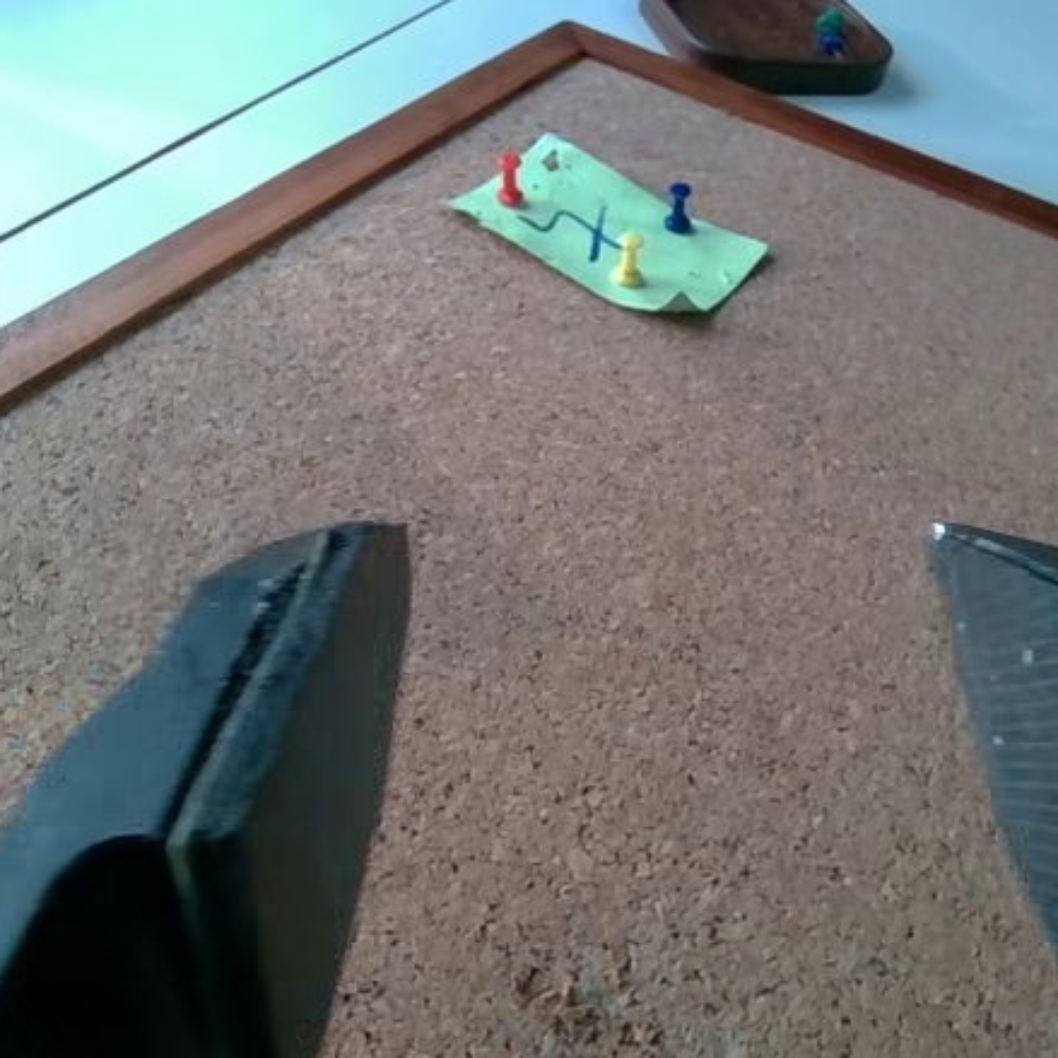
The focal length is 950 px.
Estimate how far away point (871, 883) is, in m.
0.146
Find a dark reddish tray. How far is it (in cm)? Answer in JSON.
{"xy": [736, 25], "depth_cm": 38.2}
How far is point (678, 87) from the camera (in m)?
0.332
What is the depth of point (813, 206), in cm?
28.9
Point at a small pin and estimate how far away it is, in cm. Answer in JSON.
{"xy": [830, 27], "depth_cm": 38.8}
